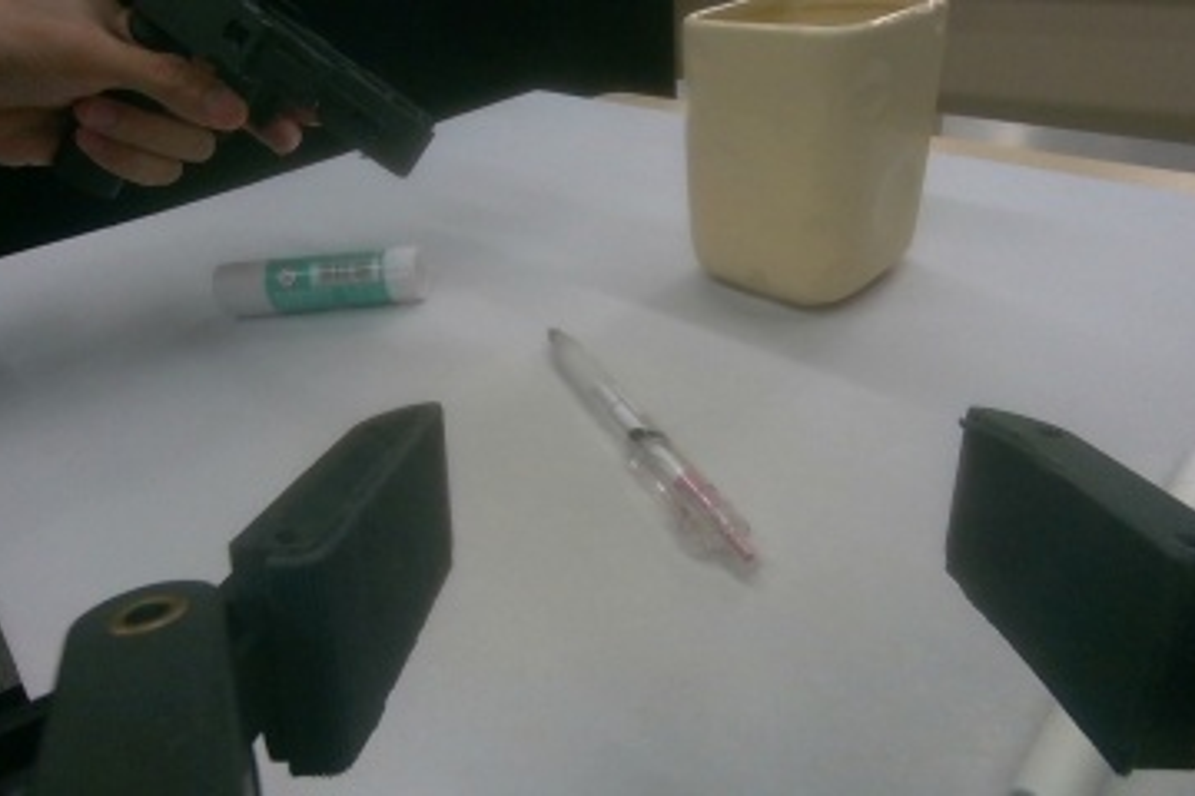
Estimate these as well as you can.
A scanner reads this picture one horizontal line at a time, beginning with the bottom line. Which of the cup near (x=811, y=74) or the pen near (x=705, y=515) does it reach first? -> The pen
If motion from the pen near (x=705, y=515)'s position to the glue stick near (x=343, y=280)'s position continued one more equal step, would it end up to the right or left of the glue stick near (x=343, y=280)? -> Left
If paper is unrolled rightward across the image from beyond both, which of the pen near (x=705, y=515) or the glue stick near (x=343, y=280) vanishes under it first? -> The glue stick
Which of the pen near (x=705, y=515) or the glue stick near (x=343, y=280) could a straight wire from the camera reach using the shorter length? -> The pen
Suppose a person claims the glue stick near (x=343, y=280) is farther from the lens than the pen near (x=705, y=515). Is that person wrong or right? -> Right
